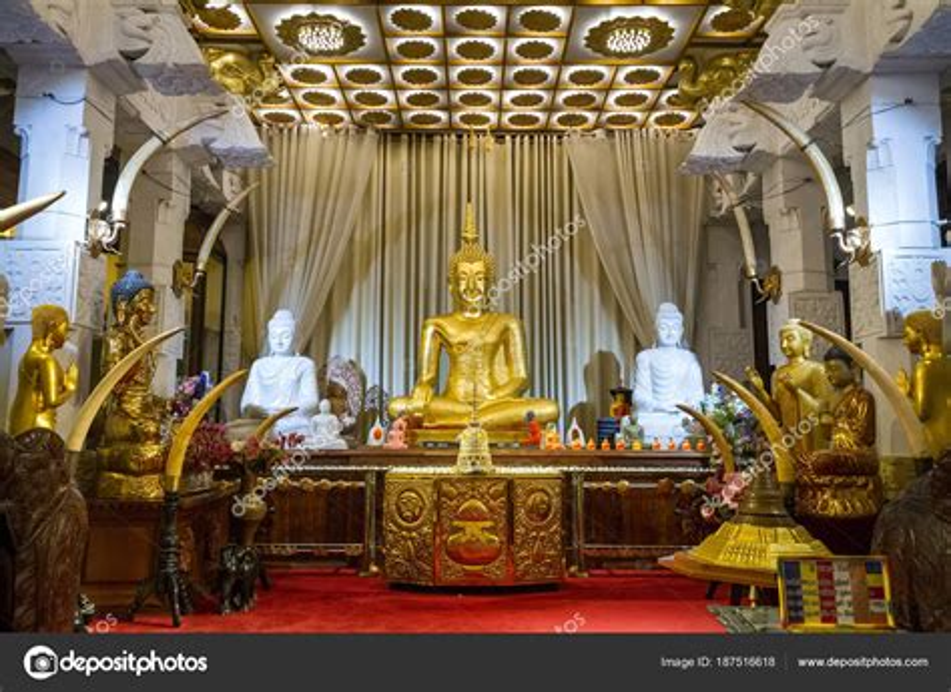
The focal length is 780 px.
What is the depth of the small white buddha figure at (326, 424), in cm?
535.7
